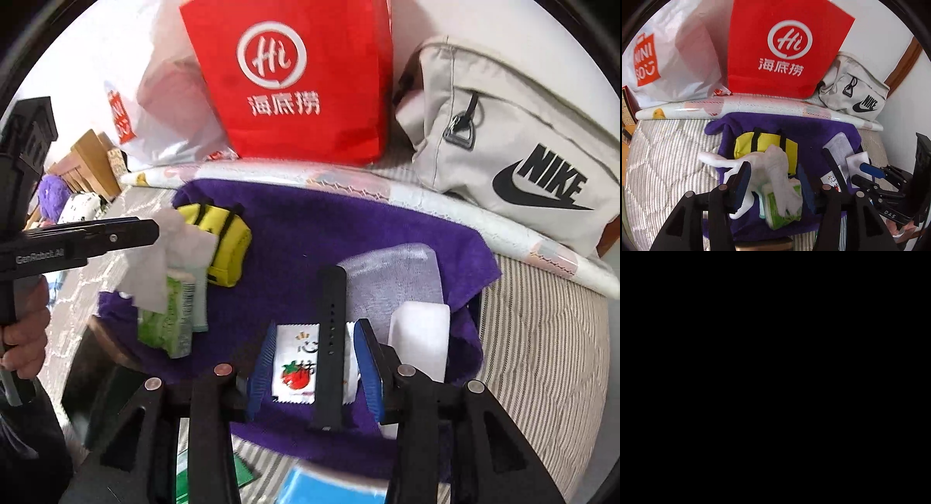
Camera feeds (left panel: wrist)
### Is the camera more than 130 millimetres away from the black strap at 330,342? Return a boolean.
true

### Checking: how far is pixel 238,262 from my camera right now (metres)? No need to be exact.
0.21 metres

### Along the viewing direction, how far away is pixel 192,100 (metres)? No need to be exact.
0.26 metres

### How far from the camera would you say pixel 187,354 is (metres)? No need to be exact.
0.17 metres

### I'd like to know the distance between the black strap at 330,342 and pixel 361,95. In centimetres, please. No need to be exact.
24 centimetres

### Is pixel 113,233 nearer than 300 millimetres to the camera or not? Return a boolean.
true

